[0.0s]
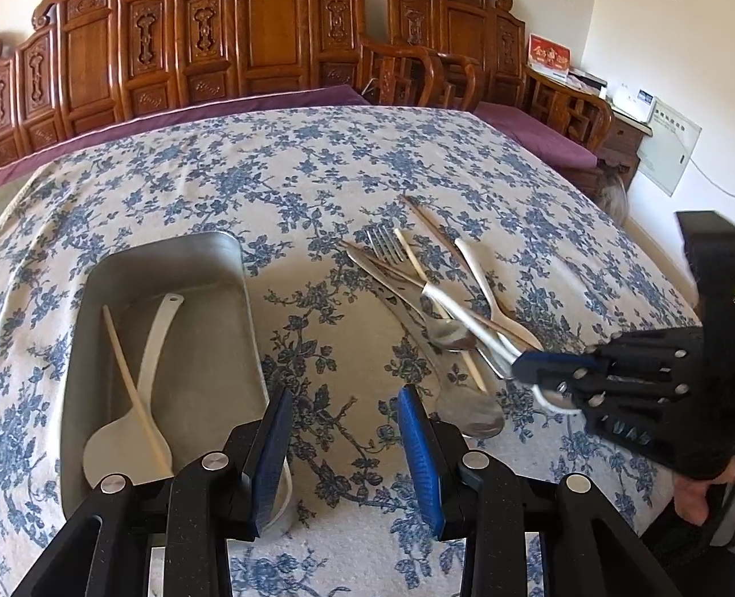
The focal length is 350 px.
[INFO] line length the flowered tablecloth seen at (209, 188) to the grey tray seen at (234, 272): 0.187 metres
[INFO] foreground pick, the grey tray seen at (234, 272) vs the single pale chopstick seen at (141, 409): the single pale chopstick
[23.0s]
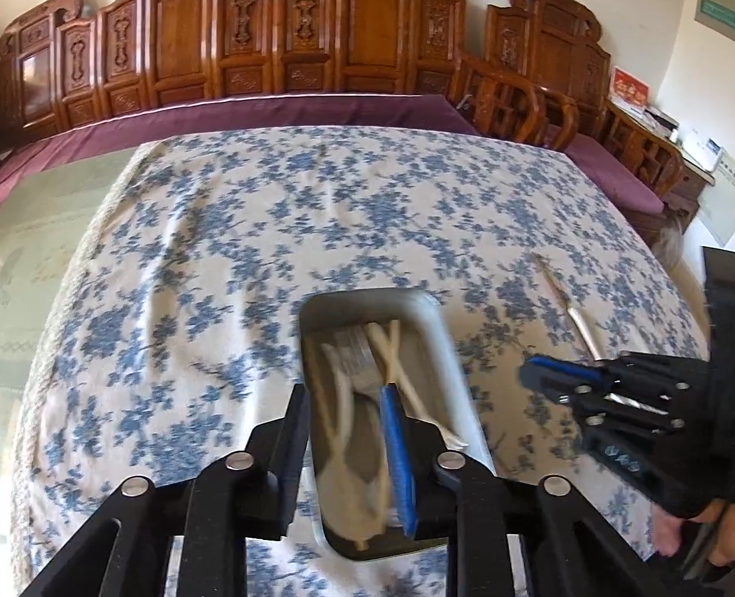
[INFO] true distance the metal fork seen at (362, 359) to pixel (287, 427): 0.205 metres
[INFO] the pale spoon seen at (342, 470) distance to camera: 0.230 metres
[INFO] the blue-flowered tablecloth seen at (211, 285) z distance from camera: 0.350 metres
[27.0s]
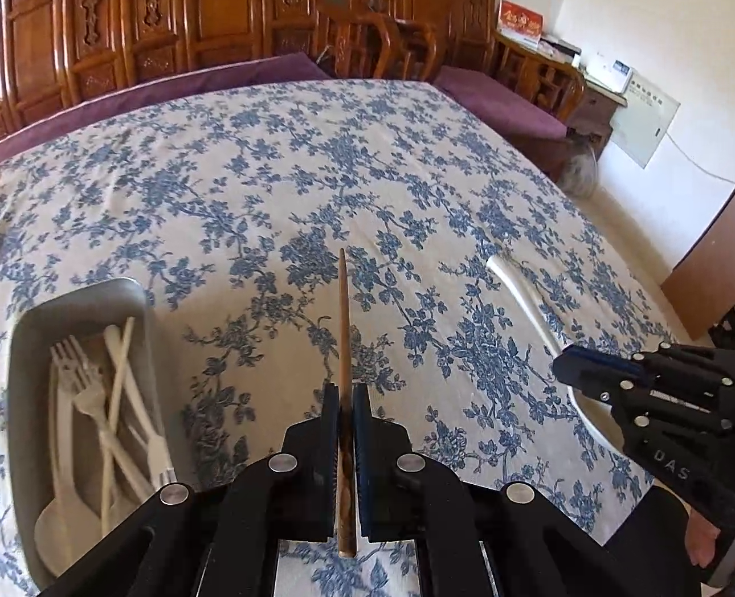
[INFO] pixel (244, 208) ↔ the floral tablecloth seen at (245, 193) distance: 0.021 metres
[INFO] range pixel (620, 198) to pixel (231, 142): 1.857 metres
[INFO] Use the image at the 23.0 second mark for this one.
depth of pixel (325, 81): 1.089 metres
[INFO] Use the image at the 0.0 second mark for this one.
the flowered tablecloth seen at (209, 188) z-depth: 0.383 metres
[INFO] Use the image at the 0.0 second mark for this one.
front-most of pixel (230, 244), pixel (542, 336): pixel (230, 244)
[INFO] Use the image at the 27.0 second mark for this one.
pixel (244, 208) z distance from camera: 0.334 metres
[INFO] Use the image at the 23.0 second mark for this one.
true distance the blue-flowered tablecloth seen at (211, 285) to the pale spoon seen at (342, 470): 0.237 metres
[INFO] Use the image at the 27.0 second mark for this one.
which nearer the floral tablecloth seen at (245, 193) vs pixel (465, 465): pixel (465, 465)
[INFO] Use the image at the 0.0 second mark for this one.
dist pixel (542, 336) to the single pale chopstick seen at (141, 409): 0.311 metres
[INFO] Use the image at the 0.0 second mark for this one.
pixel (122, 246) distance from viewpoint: 0.298 metres
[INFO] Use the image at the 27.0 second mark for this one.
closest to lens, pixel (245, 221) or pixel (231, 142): pixel (245, 221)
